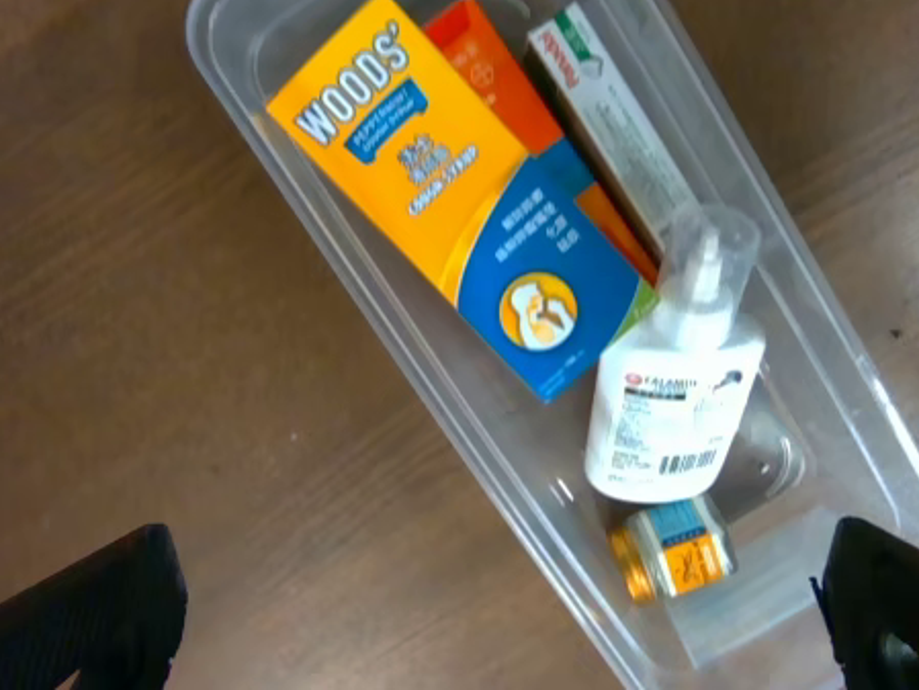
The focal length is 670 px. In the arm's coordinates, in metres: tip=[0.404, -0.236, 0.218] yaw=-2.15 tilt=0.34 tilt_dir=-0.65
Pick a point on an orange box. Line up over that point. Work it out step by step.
Orange box: pixel (463, 35)
Going straight down, the gripper lands at: (497, 369)
Error right in the image: about -0.013 m
Error up in the image: about 0.124 m
Image right, in the arm's axes = (cos(yaw), sin(yaw)) = (cos(-2.15), sin(-2.15)) = (-0.547, -0.837)
Image up, in the arm's axes = (-sin(yaw), cos(yaw)) = (0.837, -0.547)
Move = error right * image right + error up * image up = -0.013 * (-0.547, -0.837) + 0.124 * (0.837, -0.547) = (0.111, -0.057) m
Target = tip + move = (0.404, -0.236) + (0.111, -0.057) = (0.515, -0.293) m
Length of the move = sqrt(0.111^2 + (-0.057)^2) = 0.125 m
Lined up before the move (within 0.02 m)? 0.125 >= 0.02, so no
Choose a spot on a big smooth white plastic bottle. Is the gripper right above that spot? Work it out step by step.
Big smooth white plastic bottle: pixel (678, 369)
Going straight down, the gripper lands at: (497, 369)
Error right in the image: about 0.068 m
Error up in the image: about -0.001 m
Image right, in the arm's axes = (cos(yaw), sin(yaw)) = (cos(-2.15), sin(-2.15)) = (-0.547, -0.837)
Image up, in the arm's axes = (-sin(yaw), cos(yaw)) = (0.837, -0.547)
Move = error right * image right + error up * image up = 0.068 * (-0.547, -0.837) + (-0.001) * (0.837, -0.547) = (-0.038, -0.056) m
Target = tip + move = (0.404, -0.236) + (-0.038, -0.056) = (0.366, -0.292) m
Length of the move = sqrt((-0.038)^2 + (-0.056)^2) = 0.068 m
Lined up (within 0.02 m)? 0.068 >= 0.02, so no
